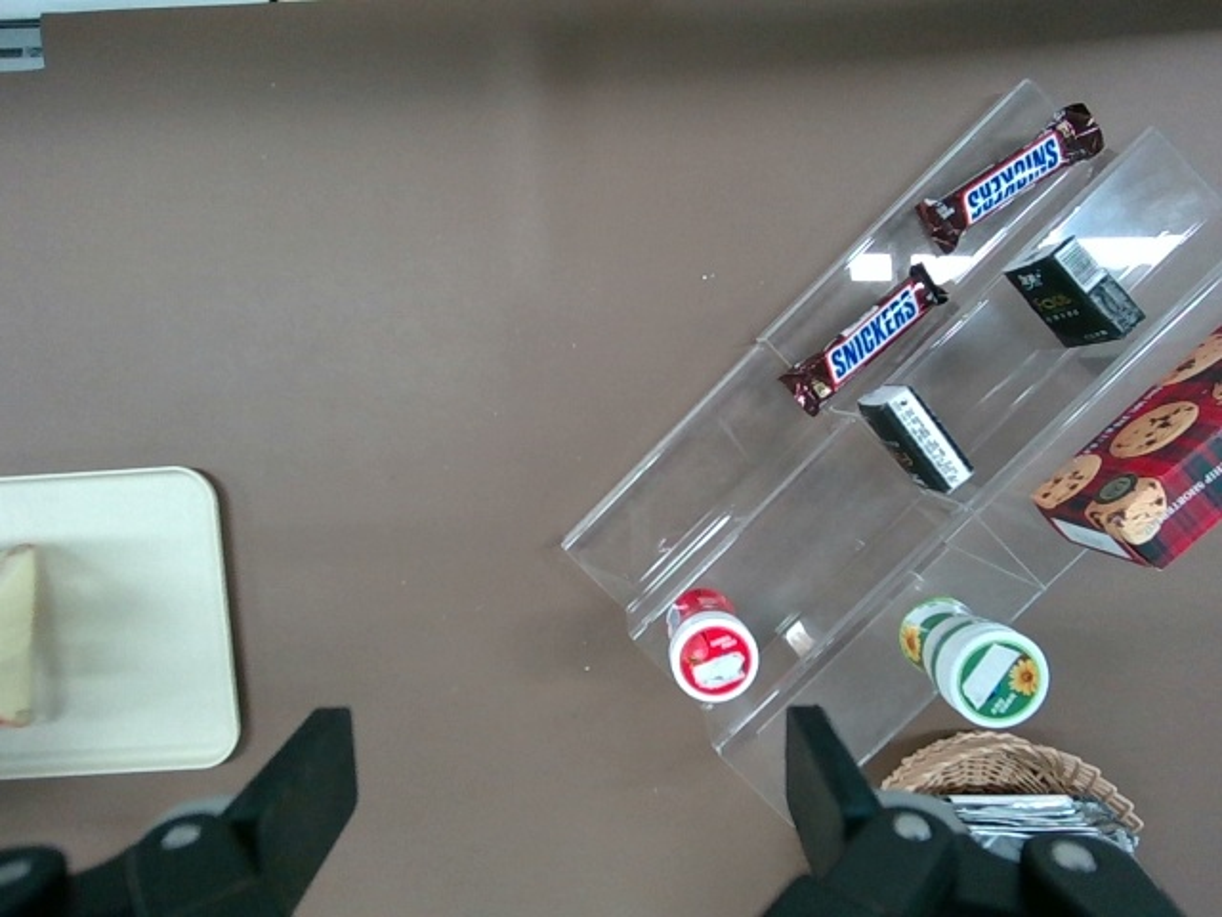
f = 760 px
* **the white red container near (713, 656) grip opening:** 47 millimetres
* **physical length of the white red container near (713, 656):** 68 millimetres
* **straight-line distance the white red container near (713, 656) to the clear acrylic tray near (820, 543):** 235 millimetres
